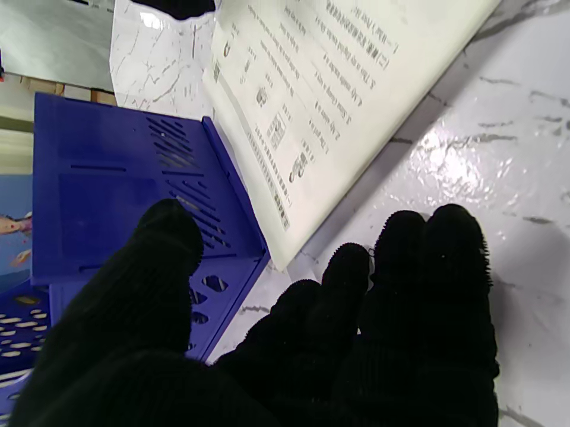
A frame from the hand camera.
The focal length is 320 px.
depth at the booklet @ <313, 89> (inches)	6.8
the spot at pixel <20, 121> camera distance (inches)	9.1
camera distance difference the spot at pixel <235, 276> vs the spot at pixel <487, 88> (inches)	4.3
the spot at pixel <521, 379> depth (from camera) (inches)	3.8
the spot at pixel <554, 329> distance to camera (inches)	3.5
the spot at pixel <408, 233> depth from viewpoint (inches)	3.9
